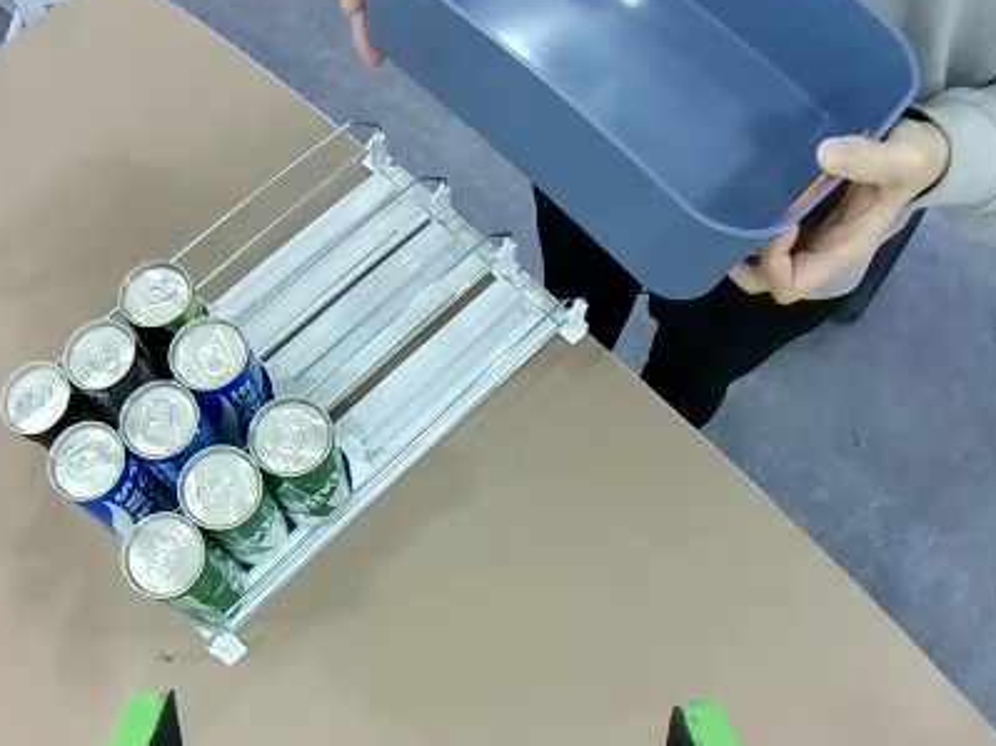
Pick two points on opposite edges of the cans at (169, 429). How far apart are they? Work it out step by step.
Real size ≈ 5.1 cm
Edges: (139, 458), (199, 402)
Size in the image = √((199 - 139)² + (458 - 402)²) = 82 px
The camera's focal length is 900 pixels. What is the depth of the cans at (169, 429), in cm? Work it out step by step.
Depth = focal length × real size / size in the image = 900 × 5.1 / 82 = 56.0 cm
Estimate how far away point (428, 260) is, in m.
0.720
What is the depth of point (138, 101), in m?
0.790
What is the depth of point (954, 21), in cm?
41.3
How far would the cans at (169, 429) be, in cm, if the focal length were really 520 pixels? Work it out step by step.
Depth = focal length × real size / size in the image = 520 × 5.1 / 82 = 32.3 cm
